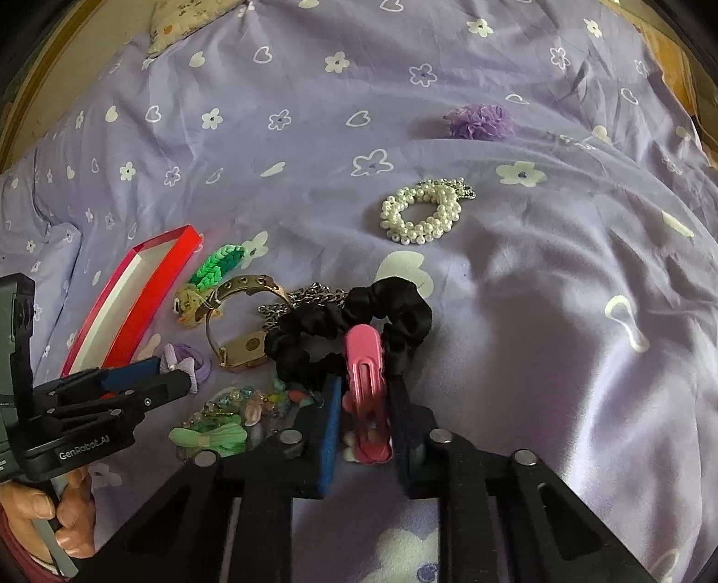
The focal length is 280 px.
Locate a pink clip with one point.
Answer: (367, 385)
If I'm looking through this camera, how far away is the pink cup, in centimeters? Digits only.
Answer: not visible
